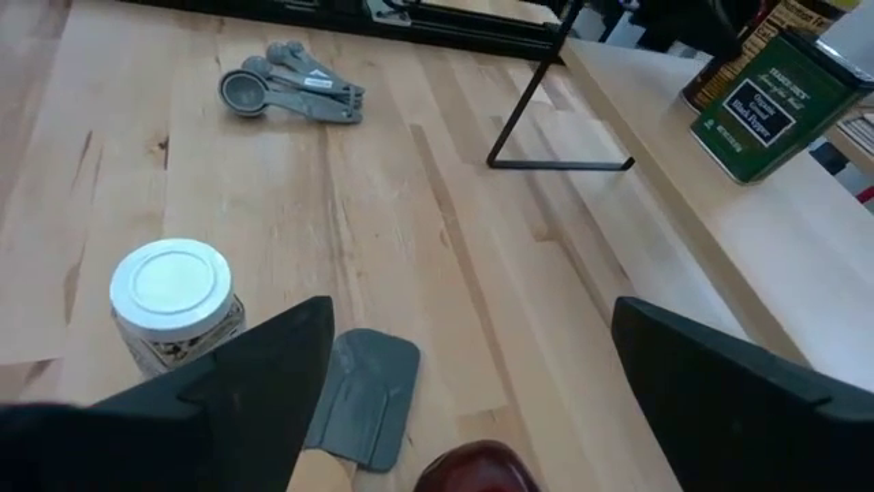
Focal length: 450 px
### After spinning the image half a turn, is the white-capped jar on the right-hand side?
yes

### The white-capped jar should sit in the middle of the final image. Adding canvas is not allowed, only trimming: which side, left or right?
right

